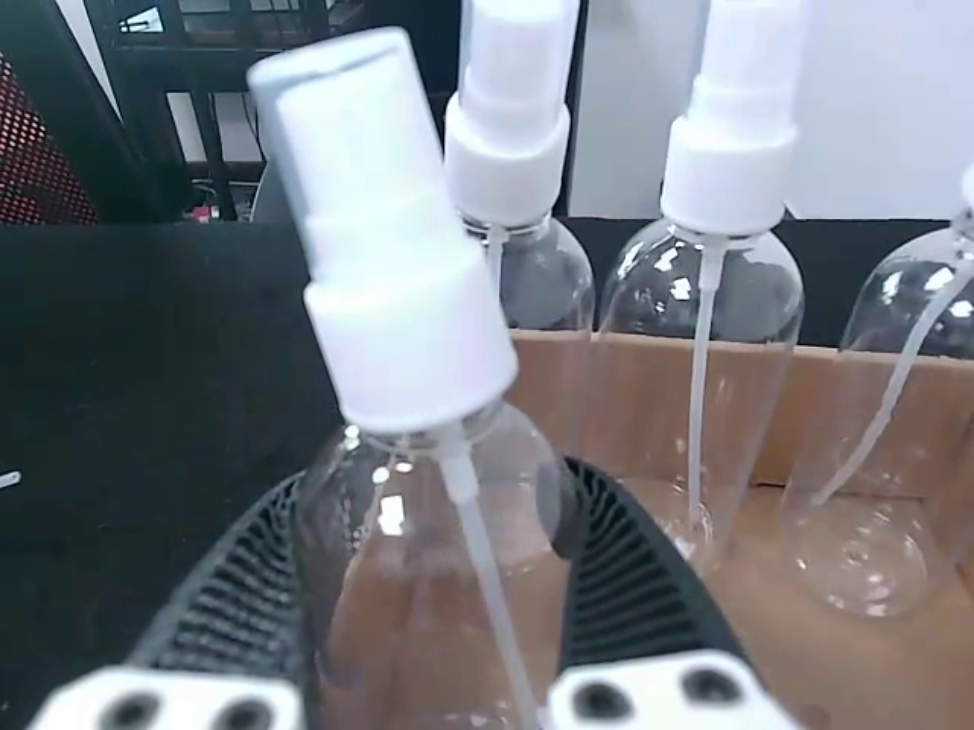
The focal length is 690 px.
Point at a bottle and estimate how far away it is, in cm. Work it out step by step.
Location: (705, 282)
Opposite edges: (626, 246), (802, 302)
Size in the image = √((802 − 626)² + (302 − 246)²) = 185 px
True size ≈ 3.7 cm
Depth = focal length × true size ÷ size in the image = 690 × 3.7 ÷ 185 = 13.8 cm
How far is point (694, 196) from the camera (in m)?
0.13
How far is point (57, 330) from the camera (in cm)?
26.5
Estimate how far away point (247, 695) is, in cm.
7.5
